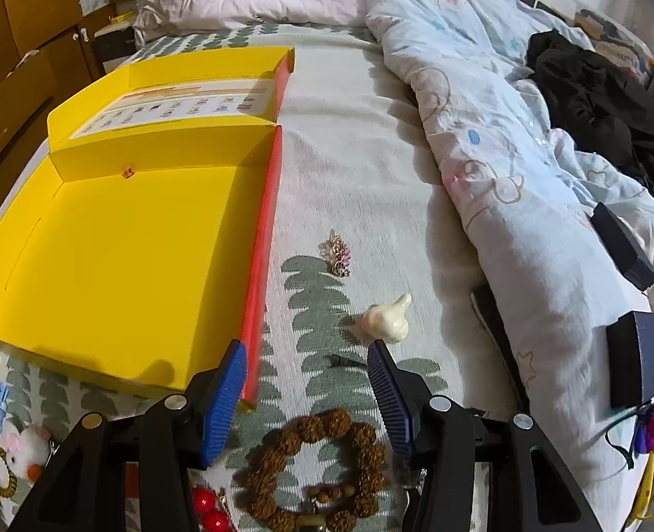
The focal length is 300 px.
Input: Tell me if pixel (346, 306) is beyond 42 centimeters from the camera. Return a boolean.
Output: False
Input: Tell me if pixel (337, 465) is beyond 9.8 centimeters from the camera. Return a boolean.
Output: True
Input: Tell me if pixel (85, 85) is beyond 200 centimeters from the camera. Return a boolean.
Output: False
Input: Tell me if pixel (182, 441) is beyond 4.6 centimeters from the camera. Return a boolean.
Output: True
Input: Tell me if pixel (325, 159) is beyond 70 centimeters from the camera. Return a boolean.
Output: False
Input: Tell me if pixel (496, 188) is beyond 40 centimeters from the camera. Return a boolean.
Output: False
